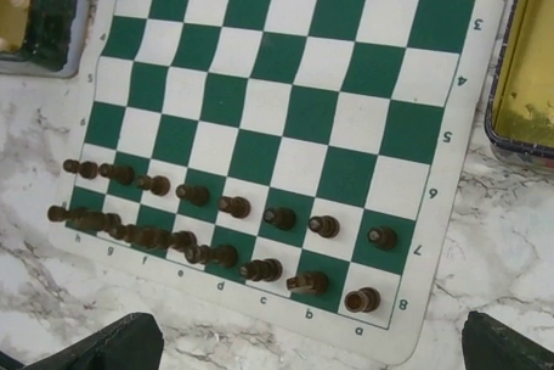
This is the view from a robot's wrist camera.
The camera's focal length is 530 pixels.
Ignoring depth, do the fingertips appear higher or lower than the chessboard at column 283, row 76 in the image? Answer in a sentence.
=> In the image, the fingertips appear lower than the chessboard at column 283, row 76.
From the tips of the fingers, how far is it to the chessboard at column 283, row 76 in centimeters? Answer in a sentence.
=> I estimate 27.8 cm.
